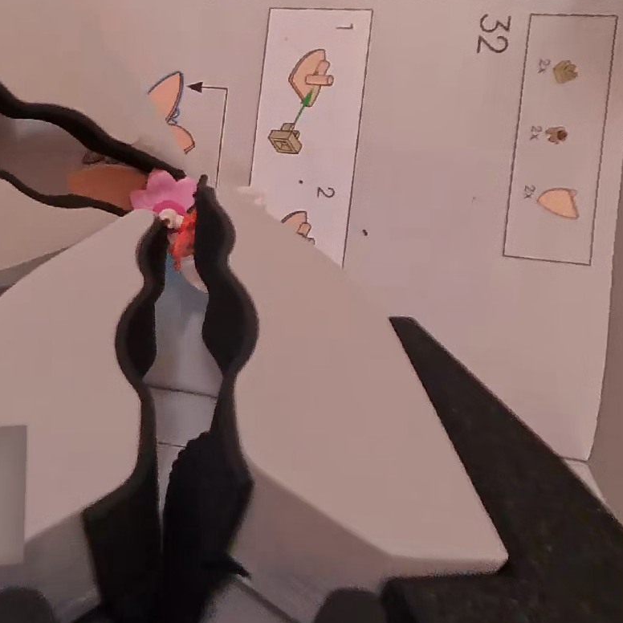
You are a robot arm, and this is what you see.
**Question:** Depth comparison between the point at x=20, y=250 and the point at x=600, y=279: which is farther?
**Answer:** The point at x=600, y=279

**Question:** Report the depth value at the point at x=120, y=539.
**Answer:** About 2.8 in

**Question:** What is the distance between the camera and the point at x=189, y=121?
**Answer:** About 6.1 in

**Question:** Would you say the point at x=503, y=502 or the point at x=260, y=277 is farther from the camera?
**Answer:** The point at x=260, y=277

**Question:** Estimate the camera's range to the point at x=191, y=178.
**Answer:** About 5.8 in

